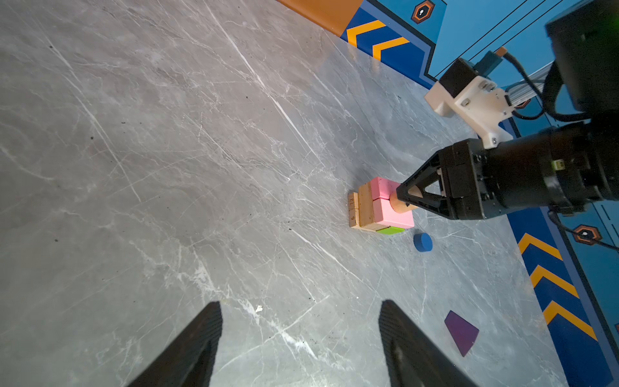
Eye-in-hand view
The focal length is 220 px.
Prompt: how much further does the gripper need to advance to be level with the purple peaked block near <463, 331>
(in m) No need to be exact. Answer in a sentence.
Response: The remaining forward travel before the fingers are even with the purple peaked block near <463, 331> is 0.15 metres.

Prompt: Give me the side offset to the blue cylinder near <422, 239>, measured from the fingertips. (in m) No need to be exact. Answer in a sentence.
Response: The TCP must translate sideways to align with the blue cylinder near <422, 239>, by 0.21 metres to the right.

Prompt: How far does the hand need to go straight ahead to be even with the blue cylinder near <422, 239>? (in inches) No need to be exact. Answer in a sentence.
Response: The approach depth from the fingertips to the blue cylinder near <422, 239> is about 9 inches.

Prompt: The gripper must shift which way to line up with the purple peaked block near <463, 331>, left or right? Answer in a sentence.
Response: The lateral correction needed for the purple peaked block near <463, 331> is to the right.

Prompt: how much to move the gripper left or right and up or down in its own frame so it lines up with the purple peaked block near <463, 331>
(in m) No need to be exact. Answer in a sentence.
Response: The alignment correction needed for the purple peaked block near <463, 331> in the gripper's own frame is 0.26 metres to the right and 0.25 metres down.

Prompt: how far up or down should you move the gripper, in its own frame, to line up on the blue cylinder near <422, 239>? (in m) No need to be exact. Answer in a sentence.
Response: The gripper's vertical error to the blue cylinder near <422, 239>, expressed in its own frame, is 0.15 metres down.

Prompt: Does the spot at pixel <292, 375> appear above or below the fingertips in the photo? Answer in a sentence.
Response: In the photo, the spot at pixel <292, 375> is below the fingertips.

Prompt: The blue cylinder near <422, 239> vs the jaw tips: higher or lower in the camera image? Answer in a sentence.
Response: The blue cylinder near <422, 239> is higher in the camera image.

